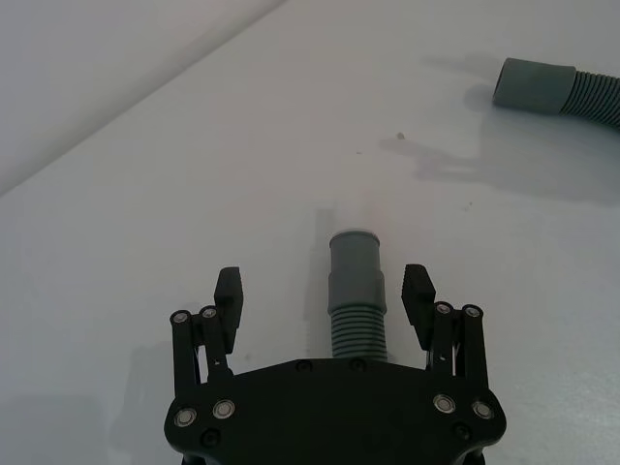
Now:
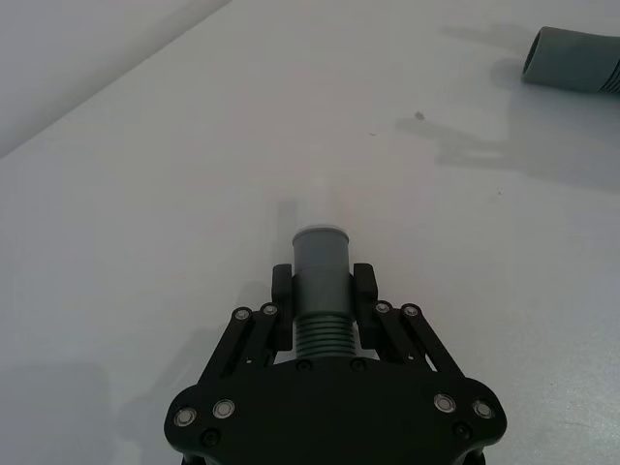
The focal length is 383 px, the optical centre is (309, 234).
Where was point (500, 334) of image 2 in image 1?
hidden
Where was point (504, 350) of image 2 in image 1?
hidden
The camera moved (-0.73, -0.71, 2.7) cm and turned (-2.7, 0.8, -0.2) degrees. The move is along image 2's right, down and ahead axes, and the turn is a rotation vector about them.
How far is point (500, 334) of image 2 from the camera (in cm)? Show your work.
Match in image 1: hidden, so can't triangulate
Depth ≈ 16.2 cm
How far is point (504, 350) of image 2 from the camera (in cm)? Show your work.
Match in image 1: hidden, so can't triangulate
Depth ≈ 15.9 cm
